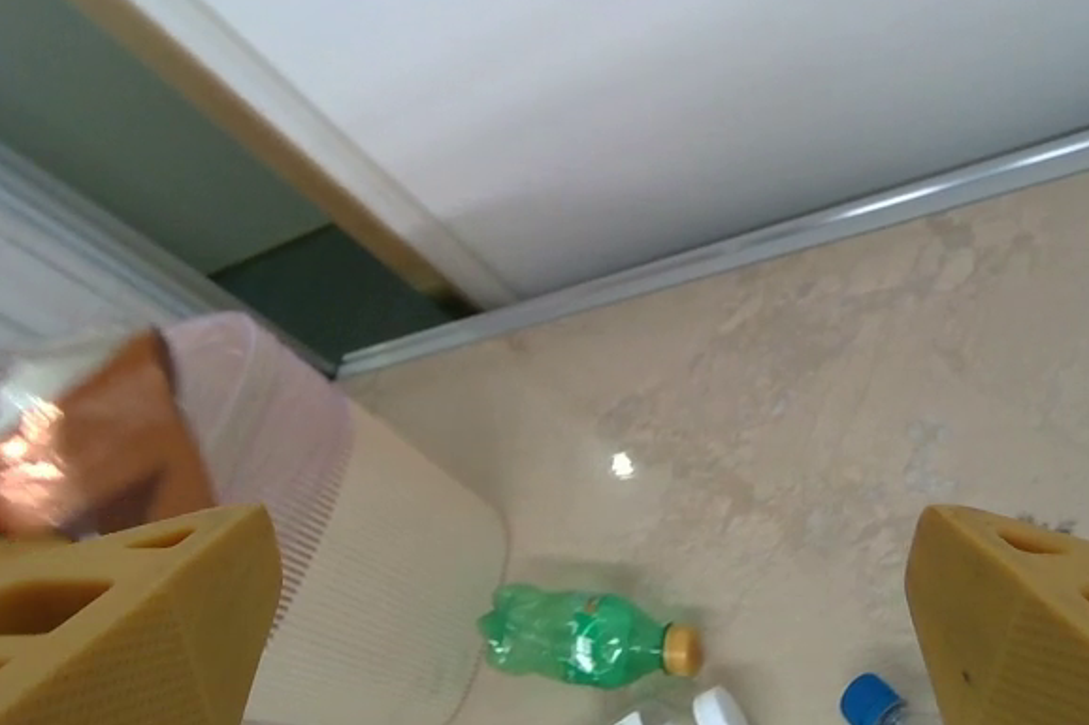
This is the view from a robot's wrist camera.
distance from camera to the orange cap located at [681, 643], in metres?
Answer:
It's 0.49 metres away.
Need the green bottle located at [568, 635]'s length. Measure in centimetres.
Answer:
Around 16 centimetres, longest side.
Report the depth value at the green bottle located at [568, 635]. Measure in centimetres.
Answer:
51 centimetres from the camera.
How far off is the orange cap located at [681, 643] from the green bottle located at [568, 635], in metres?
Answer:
I get 0.08 metres.
